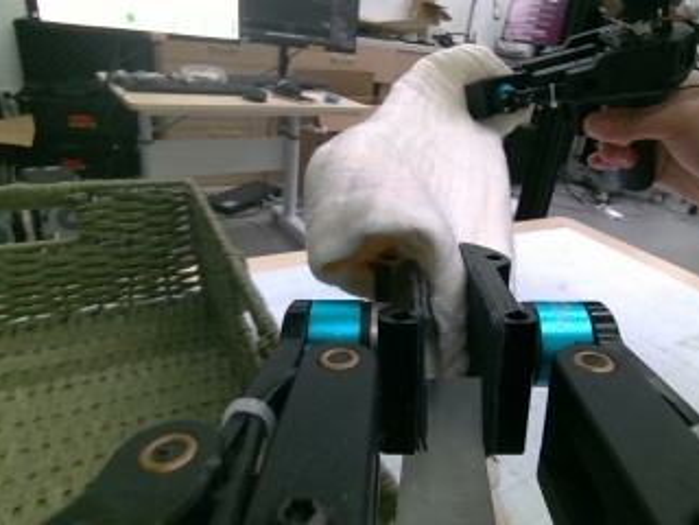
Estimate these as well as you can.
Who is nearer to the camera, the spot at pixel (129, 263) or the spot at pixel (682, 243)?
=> spot at pixel (129, 263)
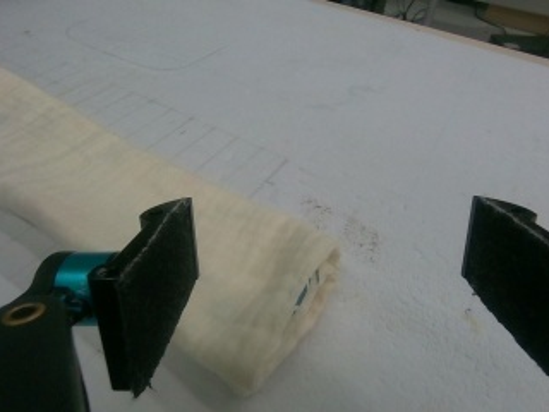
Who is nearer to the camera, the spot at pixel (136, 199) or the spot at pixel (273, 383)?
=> spot at pixel (273, 383)
